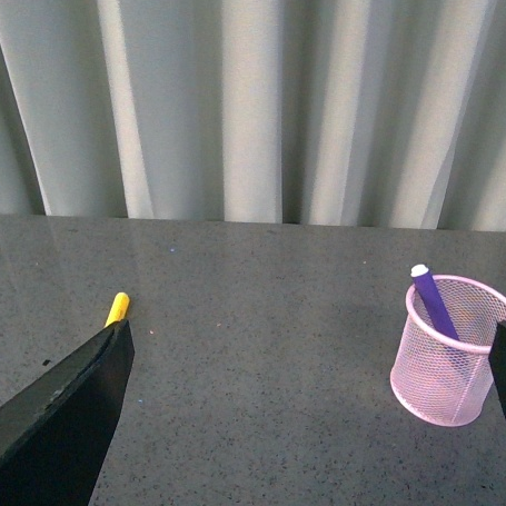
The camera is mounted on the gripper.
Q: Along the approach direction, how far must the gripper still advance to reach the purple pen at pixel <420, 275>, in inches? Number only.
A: 8.8
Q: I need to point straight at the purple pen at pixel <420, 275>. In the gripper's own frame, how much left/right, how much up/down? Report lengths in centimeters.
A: 11.7 right, 13.2 down
